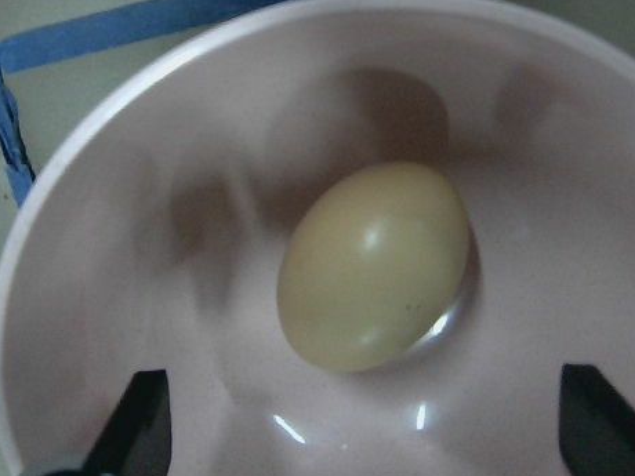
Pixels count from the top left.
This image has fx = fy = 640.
Give me the side offset to the egg, measured from the fingertips. (in centimeters)
Roughly 0.2cm right.
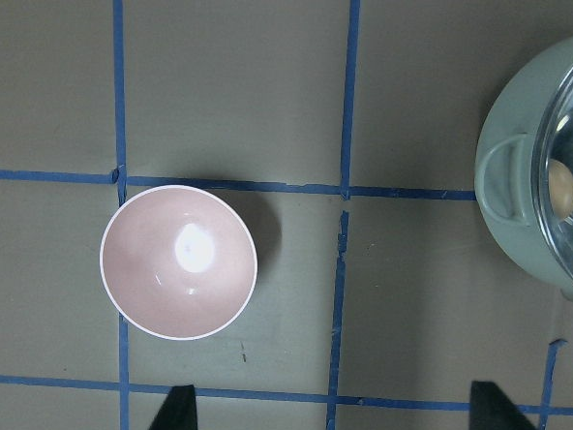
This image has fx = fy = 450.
Give me the side offset to the lid, measured from the fingertips. (in centimeters)
Roughly 22.3cm right.
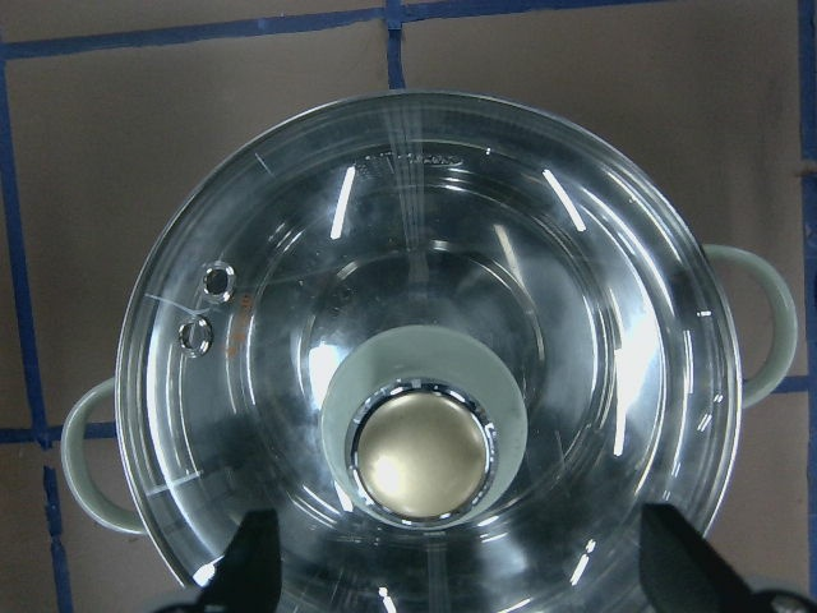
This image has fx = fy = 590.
Give me the side offset to the pot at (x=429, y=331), measured from the fingertips. (in centimeters)
Roughly 0.6cm left.
